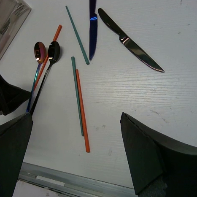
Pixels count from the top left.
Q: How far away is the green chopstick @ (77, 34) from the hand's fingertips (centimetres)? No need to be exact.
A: roughly 31 cm
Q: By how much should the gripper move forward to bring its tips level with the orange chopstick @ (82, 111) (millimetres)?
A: That'd be 125 mm.
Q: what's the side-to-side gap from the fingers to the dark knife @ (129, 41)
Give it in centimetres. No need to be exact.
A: It comes to 10 cm to the right.
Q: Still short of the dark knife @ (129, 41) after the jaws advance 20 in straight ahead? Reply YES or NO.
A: NO.
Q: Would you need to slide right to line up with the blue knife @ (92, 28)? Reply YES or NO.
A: YES.
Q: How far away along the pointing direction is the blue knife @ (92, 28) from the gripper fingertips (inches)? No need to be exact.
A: Roughly 11 in ahead of the tips.
